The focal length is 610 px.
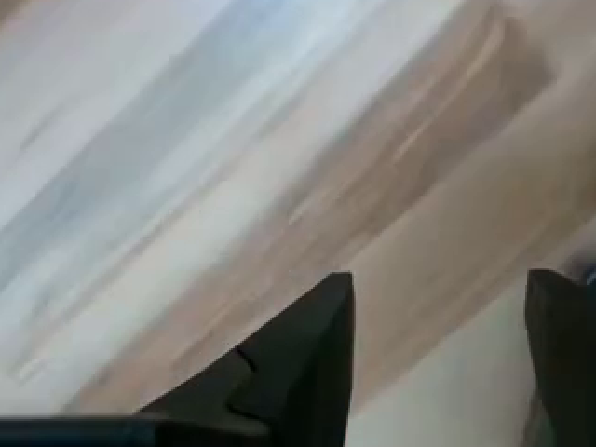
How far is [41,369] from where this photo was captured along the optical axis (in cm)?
23.5

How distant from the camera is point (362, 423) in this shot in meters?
0.222

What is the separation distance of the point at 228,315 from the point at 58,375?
0.067 m

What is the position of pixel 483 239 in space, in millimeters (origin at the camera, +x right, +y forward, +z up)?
(63, 200, -5)

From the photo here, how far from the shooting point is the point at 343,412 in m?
0.093

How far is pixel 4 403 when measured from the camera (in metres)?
0.240

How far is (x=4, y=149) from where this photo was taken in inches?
8.54

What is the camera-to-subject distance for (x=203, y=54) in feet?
0.654

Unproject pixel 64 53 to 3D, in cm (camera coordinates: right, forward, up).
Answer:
(-7.5, 20.6, 5.6)

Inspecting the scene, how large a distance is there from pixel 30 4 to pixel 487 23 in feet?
0.482

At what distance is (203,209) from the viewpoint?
21.2cm

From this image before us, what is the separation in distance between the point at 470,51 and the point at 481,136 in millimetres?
28

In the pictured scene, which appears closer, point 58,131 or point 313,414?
point 313,414

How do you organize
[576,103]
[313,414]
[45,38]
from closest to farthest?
[313,414], [576,103], [45,38]

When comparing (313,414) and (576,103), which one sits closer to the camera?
(313,414)

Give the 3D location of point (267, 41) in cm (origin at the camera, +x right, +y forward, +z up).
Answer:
(-0.9, 19.5, 5.9)

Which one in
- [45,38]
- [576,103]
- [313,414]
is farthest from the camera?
[45,38]

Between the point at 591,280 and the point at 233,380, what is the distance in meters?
0.167

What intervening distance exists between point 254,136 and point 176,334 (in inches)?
3.00

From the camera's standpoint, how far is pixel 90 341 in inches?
9.03

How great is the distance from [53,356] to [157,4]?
0.426ft

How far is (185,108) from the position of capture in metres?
0.204
